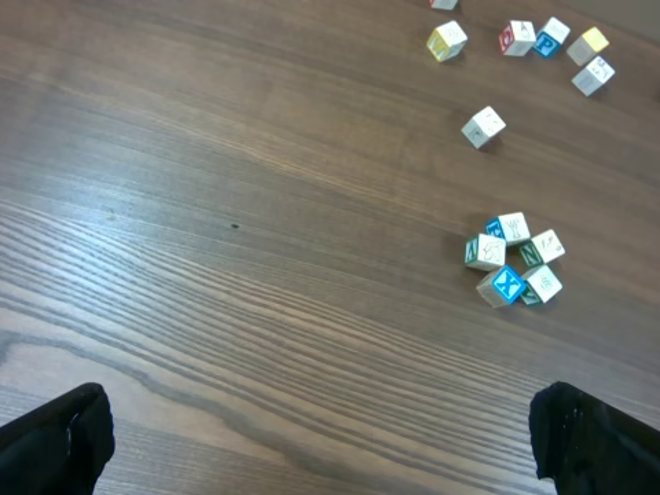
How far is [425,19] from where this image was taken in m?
0.562

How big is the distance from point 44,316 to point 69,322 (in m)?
0.021

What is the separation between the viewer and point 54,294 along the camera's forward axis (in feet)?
1.303

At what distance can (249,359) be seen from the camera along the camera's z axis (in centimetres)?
41.2

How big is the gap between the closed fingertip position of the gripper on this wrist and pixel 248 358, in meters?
0.333

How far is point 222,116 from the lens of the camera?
474 mm

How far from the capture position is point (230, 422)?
39.4 centimetres

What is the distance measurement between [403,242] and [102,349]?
305 mm

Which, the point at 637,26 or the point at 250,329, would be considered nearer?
the point at 250,329

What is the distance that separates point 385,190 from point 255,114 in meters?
0.163

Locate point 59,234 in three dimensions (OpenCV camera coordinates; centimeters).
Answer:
(-25.1, -1.2, 41.2)

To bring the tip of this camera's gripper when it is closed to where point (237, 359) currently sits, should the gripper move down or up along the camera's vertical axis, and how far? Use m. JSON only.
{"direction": "down", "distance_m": 0.069}

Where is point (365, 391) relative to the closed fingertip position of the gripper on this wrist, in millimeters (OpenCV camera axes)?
(34, 102, 328)

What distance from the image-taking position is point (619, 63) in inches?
23.75

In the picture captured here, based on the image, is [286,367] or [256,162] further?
[256,162]

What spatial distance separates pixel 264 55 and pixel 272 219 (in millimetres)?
196

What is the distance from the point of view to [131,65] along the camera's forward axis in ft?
1.547

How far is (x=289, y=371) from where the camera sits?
1.363 ft

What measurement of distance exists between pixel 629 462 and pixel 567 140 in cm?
56.6

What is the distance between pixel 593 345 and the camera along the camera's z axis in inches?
18.87

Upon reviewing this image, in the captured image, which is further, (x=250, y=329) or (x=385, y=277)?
(x=385, y=277)

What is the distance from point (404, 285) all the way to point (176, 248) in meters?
0.229

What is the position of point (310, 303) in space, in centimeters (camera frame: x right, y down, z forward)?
(-1.9, 5.4, 43.7)

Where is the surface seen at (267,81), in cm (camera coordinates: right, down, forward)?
(-6.9, -18.4, 49.6)

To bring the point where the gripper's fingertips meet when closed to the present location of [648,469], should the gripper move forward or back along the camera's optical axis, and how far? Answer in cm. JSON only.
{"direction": "back", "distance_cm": 3.0}

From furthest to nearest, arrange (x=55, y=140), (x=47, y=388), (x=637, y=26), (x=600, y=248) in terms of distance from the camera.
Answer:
(x=637, y=26) → (x=600, y=248) → (x=55, y=140) → (x=47, y=388)

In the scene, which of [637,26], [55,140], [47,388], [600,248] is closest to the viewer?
[47,388]
